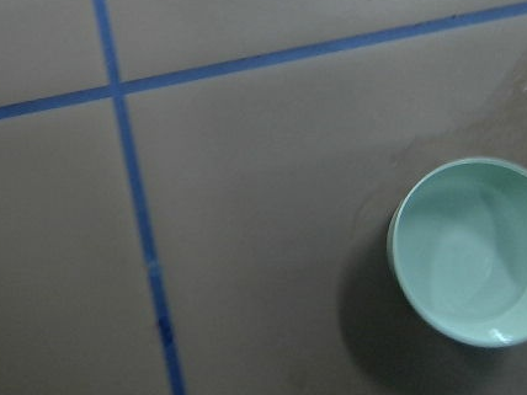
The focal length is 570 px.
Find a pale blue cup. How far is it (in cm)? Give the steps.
Position in the image: (480, 234)
Edges: (480, 158), (480, 346)
Size in pixels = 346 − 158 = 188 px
Actual size ≈ 12.2 cm
Depth = focal length × actual size ÷ size in pixels = 570 × 12.2 ÷ 188 = 37.0 cm
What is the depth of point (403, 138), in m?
0.425
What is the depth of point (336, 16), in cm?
44.0
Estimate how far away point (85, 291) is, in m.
0.407
